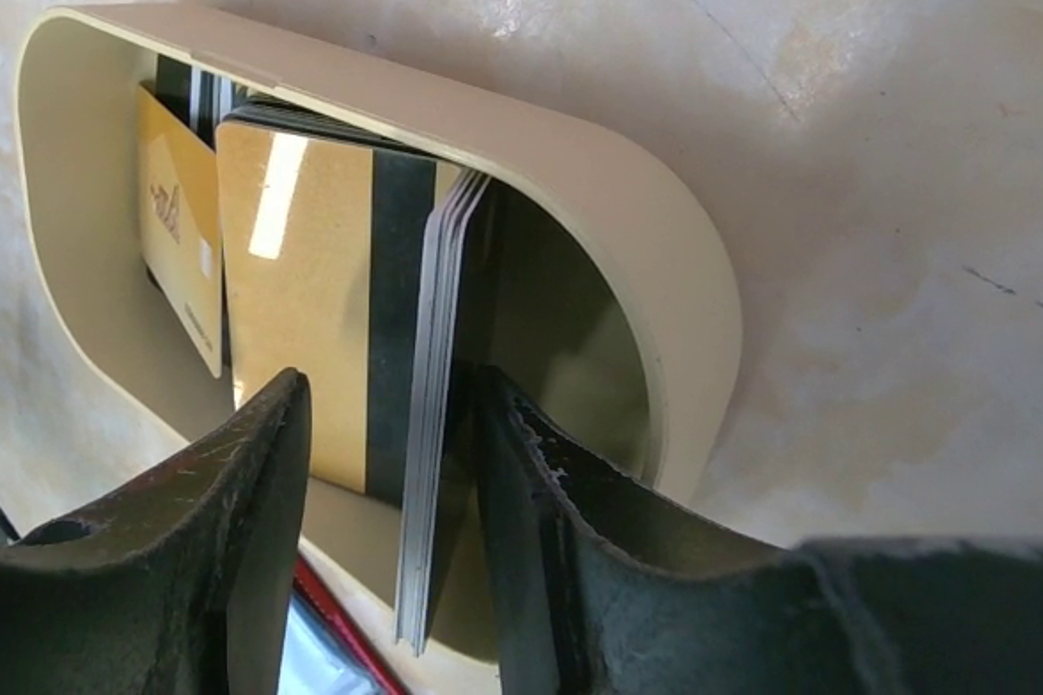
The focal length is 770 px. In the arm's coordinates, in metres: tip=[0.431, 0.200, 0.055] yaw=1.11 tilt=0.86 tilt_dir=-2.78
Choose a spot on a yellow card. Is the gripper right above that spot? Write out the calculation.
Yellow card: at (178, 167)
Going straight down, the gripper lands at: (414, 368)
Error right in the picture ≈ -0.085 m
Error up in the picture ≈ 0.029 m
Picture right, in the arm's axes = (cos(yaw), sin(yaw)) = (cos(1.11), sin(1.11)) = (0.445, 0.896)
Picture up, in the arm's axes = (-sin(yaw), cos(yaw)) = (-0.896, 0.445)
Move = error right × picture right + error up × picture up = -0.085 × (0.445, 0.896) + 0.029 × (-0.896, 0.445) = (-0.064, -0.063) m
New position = tip + move = (0.431, 0.200) + (-0.064, -0.063) = (0.367, 0.137) m
Length of the move = √((-0.064)² + (-0.063)²) = 0.090 m
Lined up (within 0.02 m)? 0.090 ≥ 0.02, so no
